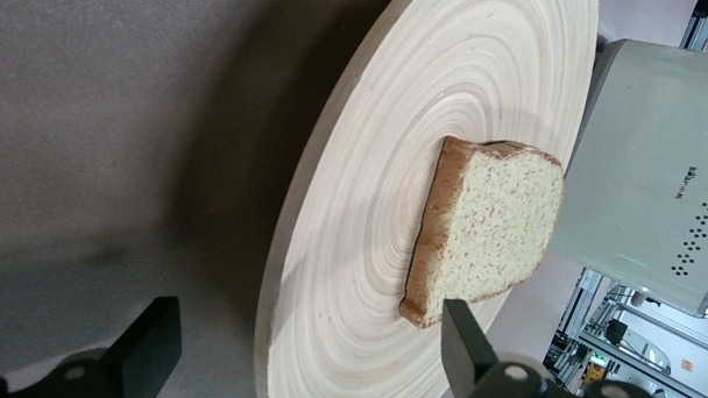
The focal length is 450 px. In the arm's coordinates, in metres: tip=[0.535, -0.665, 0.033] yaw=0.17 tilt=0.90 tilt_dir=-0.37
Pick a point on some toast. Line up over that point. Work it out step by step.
Toast: at (494, 221)
Spot straight below the gripper: (296, 314)
Error right in the image: about 0.156 m
Error up in the image: about -0.042 m, after correcting for the viewing angle (in raw pixels, the point is above the landing spot)
Image right, in the arm's axes = (cos(yaw), sin(yaw)) = (cos(0.17), sin(0.17)) = (0.986, 0.169)
Image up, in the arm's axes = (-sin(yaw), cos(yaw)) = (-0.169, 0.986)
Move = error right * image right + error up * image up = 0.156 * (0.986, 0.169) + (-0.042) * (-0.169, 0.986) = (0.161, -0.015) m
Target = tip + move = (0.535, -0.665) + (0.161, -0.015) = (0.696, -0.680) m
Length of the move = sqrt(0.161^2 + (-0.015)^2) = 0.162 m
Lined up to begin with (within 0.02 m)? 0.162 >= 0.02, so no
